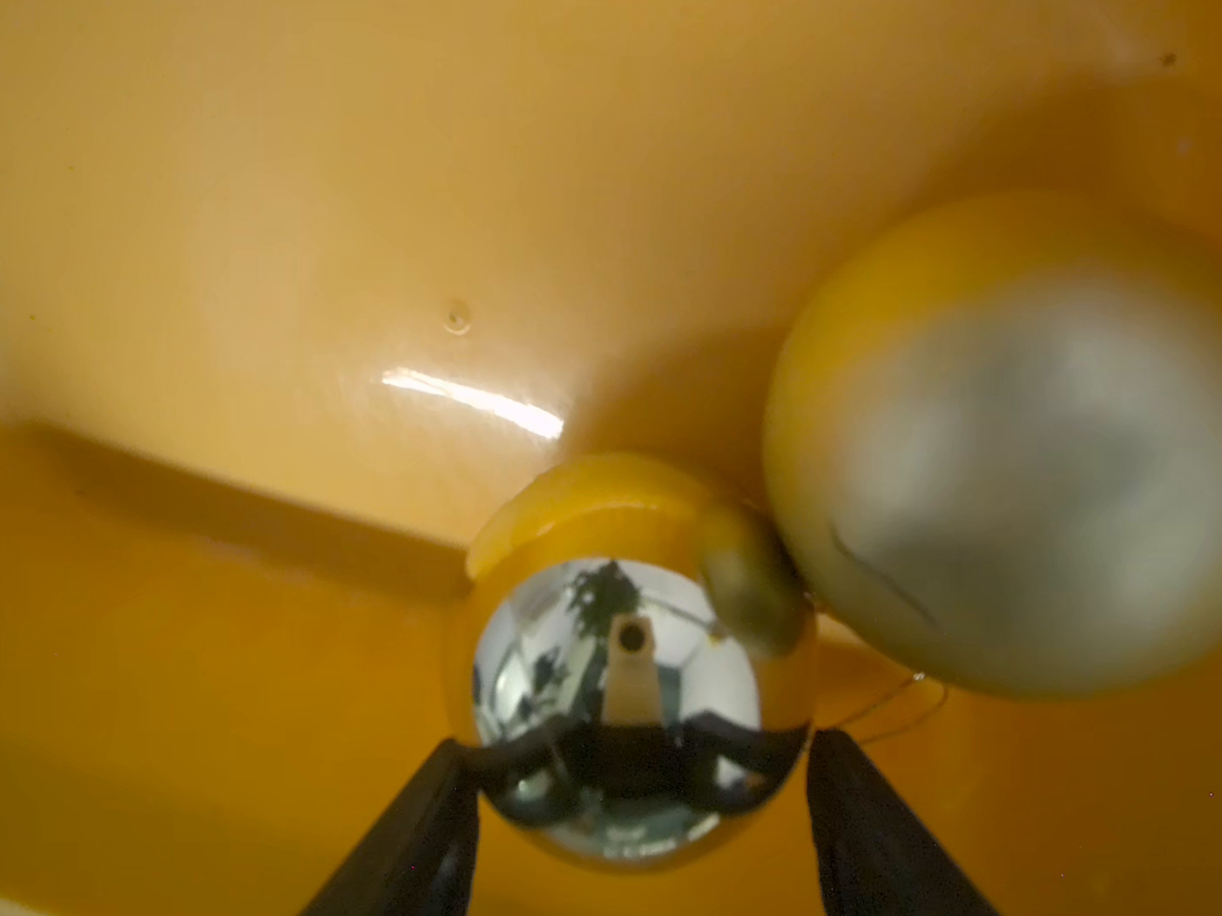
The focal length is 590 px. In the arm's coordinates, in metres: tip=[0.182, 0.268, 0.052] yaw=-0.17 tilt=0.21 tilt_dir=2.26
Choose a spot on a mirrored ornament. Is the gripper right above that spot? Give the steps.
Mirrored ornament: at (628, 691)
Going straight down, the gripper lands at: (667, 629)
Error right in the picture ≈ 0.001 m
Error up in the picture ≈ 0.026 m (measured parallel to the ground, though from here the point appears below the landing spot)
Picture right, in the arm's axes = (cos(yaw), sin(yaw)) = (cos(-0.17), sin(-0.17)) = (0.986, -0.169)
Picture up, in the arm's axes = (-sin(yaw), cos(yaw)) = (0.169, 0.986)
Move = error right × picture right + error up × picture up = 0.001 × (0.986, -0.169) + 0.026 × (0.169, 0.986) = (0.005, 0.025) m
Target = tip + move = (0.182, 0.268) + (0.005, 0.025) = (0.187, 0.293) m
Length of the move = √(0.005² + 0.025²) = 0.025 m
Lined up (within 0.02 m)? 0.025 ≥ 0.02, so no
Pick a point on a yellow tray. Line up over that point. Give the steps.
Yellow tray: at (264, 194)
Going straight down, the gripper lands at: (667, 629)
Error right in the picture ≈ -0.076 m
Error up in the picture ≈ 0.083 m
Picture right, in the arm's axes = (cos(yaw), sin(yaw)) = (cos(-0.17), sin(-0.17)) = (0.986, -0.169)
Picture up, in the arm's axes = (-sin(yaw), cos(yaw)) = (0.169, 0.986)
Move = error right × picture right + error up × picture up = -0.076 × (0.986, -0.169) + 0.083 × (0.169, 0.986) = (-0.061, 0.095) m
Target = tip + move = (0.182, 0.268) + (-0.061, 0.095) = (0.121, 0.363) m
Length of the move = √((-0.061)² + 0.095²) = 0.113 m
Lined up to begin with (within 0.02 m)? 0.113 ≥ 0.02, so no
